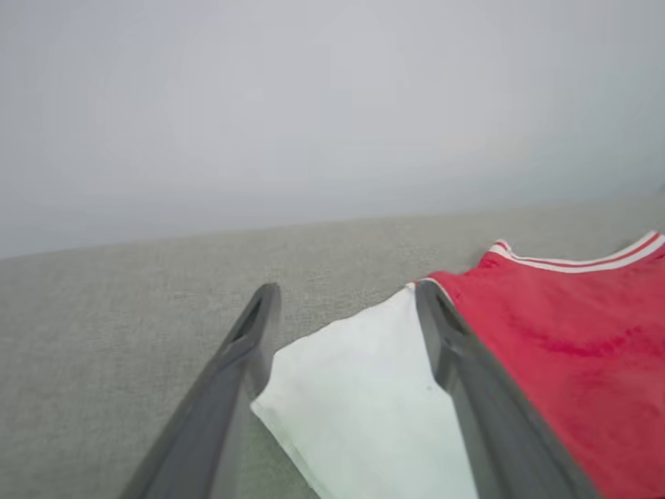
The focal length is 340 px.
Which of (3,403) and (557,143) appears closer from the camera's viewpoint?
(3,403)

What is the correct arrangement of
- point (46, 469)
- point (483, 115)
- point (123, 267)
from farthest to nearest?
point (483, 115) > point (123, 267) > point (46, 469)

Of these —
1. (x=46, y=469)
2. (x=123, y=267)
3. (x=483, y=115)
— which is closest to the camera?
(x=46, y=469)

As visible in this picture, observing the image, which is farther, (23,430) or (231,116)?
(231,116)

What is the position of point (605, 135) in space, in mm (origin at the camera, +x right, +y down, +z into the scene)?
(339, -142, 396)

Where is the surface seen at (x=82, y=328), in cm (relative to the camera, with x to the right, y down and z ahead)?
(-16.4, 5.1, 22.9)

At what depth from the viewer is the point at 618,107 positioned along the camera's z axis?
0.37 m

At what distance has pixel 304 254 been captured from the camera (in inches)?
10.67

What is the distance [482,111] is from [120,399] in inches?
15.64

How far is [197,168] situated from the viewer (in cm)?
36.2

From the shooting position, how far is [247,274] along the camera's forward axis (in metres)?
0.26

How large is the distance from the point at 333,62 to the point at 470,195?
0.25 m

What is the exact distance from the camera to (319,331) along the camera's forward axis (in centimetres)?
22.1

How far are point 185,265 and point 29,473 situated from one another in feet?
0.47

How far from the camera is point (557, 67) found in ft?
1.07

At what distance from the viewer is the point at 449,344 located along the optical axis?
7.7 centimetres

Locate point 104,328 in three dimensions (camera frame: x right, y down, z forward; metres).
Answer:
(-0.148, 0.052, 0.228)

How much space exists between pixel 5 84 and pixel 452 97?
40.2 centimetres

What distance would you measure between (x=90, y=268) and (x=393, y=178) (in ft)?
1.01

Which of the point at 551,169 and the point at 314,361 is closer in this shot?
the point at 314,361

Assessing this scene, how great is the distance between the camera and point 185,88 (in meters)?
0.30

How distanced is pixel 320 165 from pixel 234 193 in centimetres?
10.3

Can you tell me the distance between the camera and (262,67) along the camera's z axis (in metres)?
0.30
